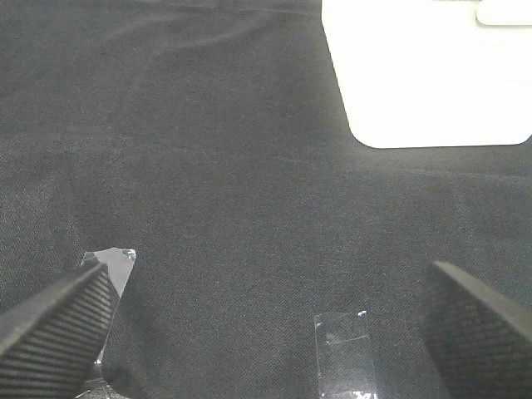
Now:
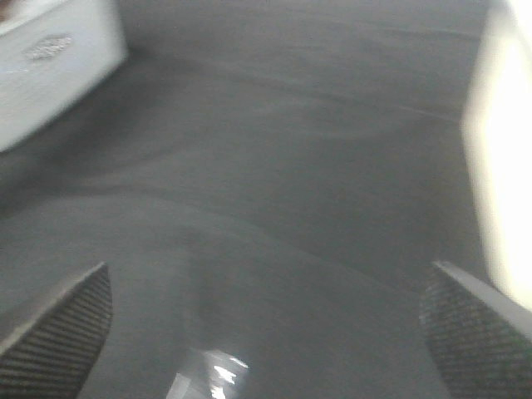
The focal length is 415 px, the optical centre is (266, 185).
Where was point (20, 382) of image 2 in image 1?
on the gripper
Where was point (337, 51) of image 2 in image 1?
out of view
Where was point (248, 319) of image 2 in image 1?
[150, 220]
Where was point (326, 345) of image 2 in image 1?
[227, 225]
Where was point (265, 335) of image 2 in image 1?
[169, 230]
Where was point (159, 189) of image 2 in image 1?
[27, 121]
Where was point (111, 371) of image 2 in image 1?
[14, 293]
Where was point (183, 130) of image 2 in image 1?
[43, 62]
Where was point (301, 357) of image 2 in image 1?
[206, 240]
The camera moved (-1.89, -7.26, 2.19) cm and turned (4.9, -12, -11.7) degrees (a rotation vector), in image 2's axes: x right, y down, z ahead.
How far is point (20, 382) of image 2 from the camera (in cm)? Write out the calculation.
In image 1: it moves with the camera, so can't triangulate
Depth by eye ≈ 7.8 cm
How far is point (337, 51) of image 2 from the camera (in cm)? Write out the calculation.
In image 1: out of view, so can't triangulate
Depth by eye ≈ 67.8 cm
